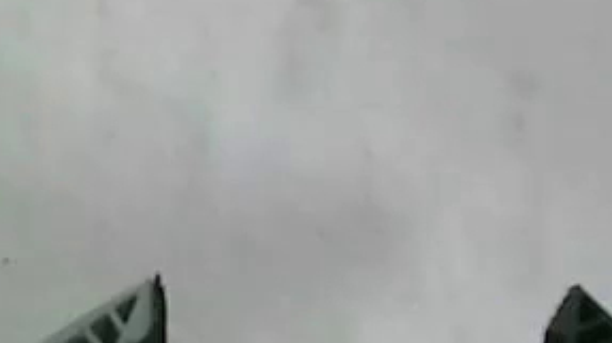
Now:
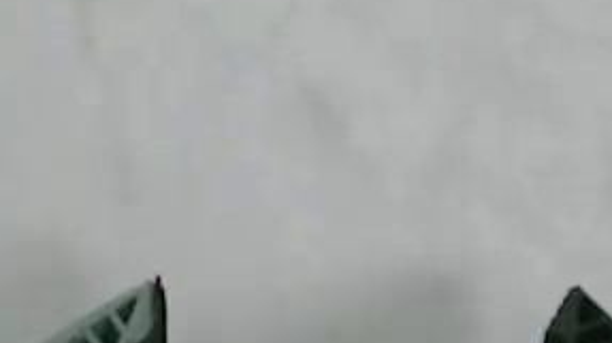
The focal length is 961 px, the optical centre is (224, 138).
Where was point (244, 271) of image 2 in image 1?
out of view
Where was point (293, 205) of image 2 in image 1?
out of view
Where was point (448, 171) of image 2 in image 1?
out of view
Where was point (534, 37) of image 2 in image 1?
out of view
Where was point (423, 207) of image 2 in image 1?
out of view
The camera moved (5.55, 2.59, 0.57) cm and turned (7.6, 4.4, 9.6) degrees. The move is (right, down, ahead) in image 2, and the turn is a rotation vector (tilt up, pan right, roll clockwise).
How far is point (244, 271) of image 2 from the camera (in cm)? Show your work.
Match in image 1: out of view, so can't triangulate
Estimated depth ≈ 14.2 cm
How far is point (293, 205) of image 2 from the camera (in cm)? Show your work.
Match in image 1: out of view, so can't triangulate
Estimated depth ≈ 14.2 cm
